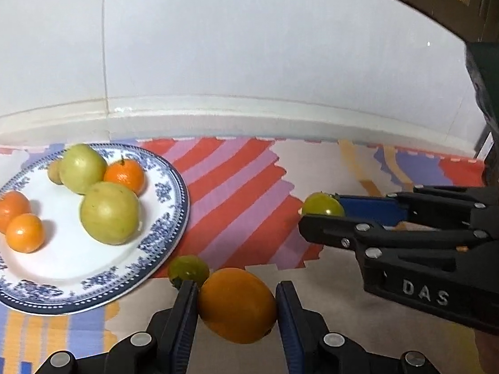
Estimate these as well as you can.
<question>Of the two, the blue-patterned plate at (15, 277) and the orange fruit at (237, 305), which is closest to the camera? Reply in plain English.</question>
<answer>the orange fruit</answer>
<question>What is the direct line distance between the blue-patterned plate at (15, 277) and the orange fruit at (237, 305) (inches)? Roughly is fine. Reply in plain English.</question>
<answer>I'd say 7 inches.</answer>
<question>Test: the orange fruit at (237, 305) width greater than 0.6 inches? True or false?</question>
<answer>True</answer>
